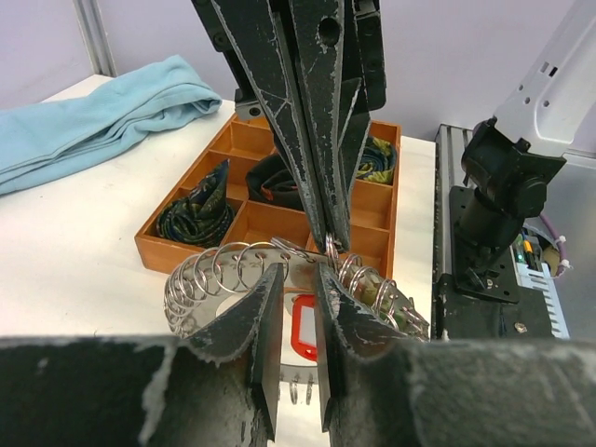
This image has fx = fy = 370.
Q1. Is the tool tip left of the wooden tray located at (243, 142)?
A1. nope

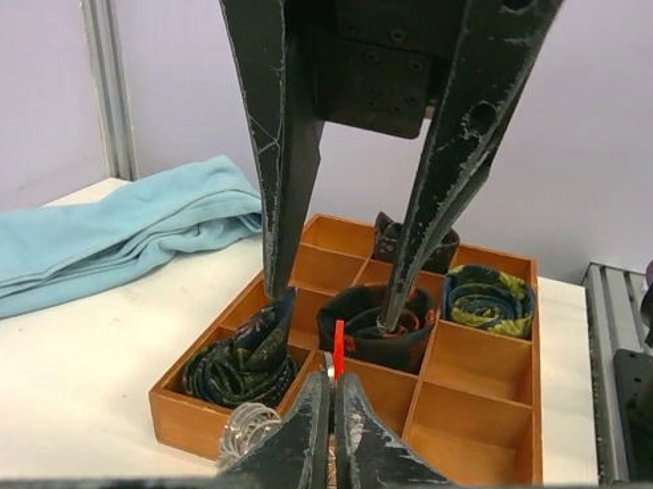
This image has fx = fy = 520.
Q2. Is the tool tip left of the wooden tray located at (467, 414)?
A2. yep

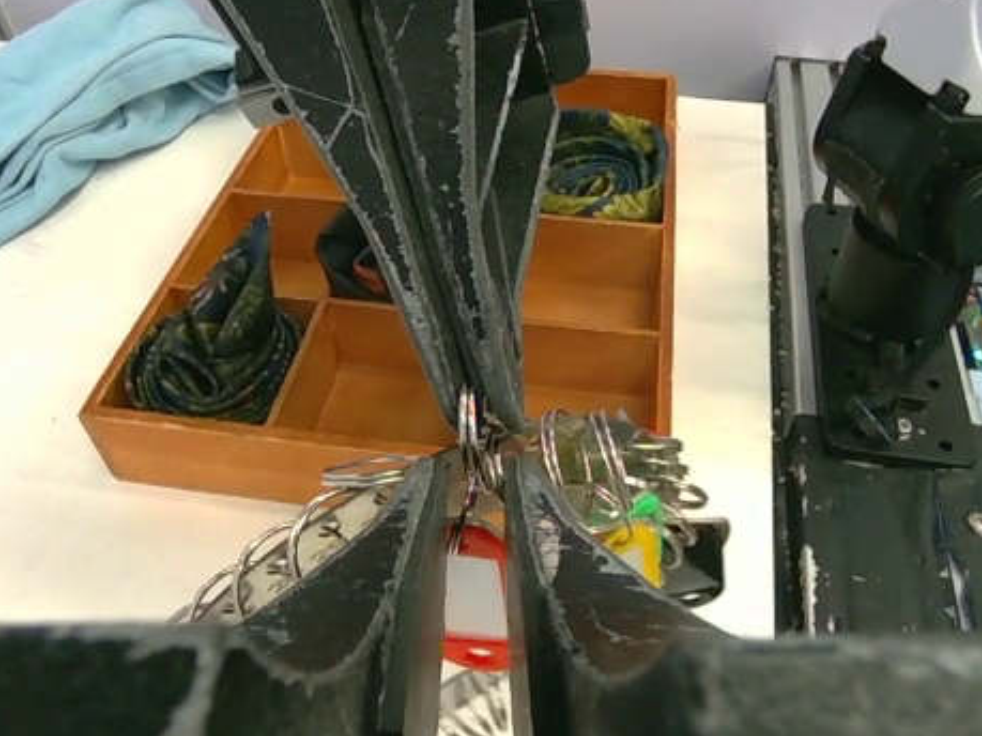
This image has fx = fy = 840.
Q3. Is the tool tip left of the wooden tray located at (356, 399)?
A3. nope

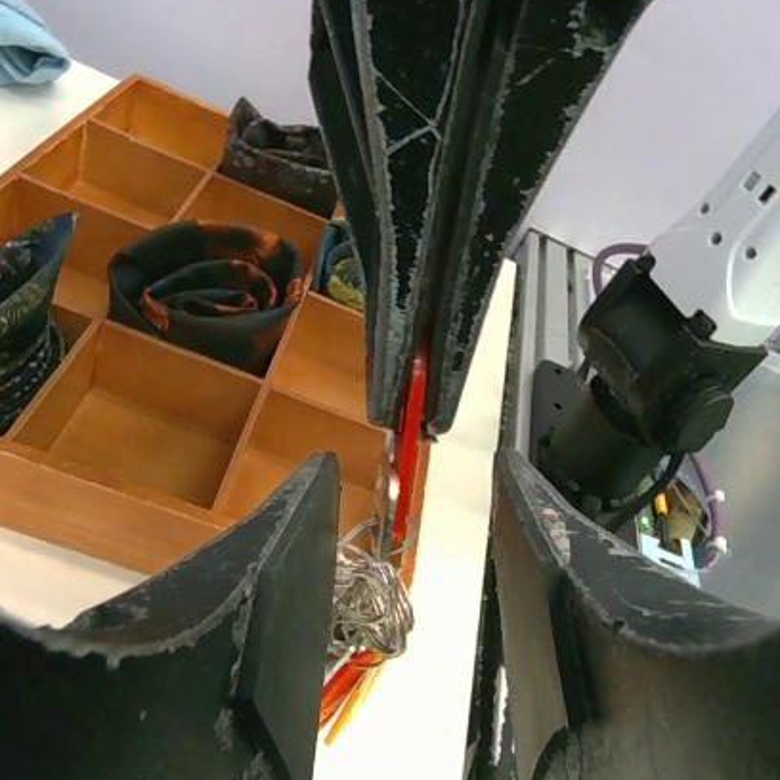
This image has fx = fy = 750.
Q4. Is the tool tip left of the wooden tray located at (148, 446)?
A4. nope

